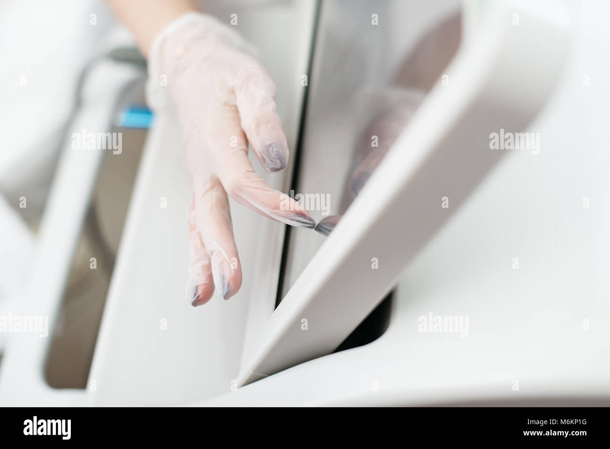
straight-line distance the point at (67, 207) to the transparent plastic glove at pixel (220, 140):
205 millimeters.
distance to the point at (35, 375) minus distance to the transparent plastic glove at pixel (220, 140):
75 millimeters.
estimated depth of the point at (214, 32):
491 millimeters.
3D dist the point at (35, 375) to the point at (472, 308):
348 millimeters.
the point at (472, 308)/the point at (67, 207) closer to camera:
The point at (472, 308).
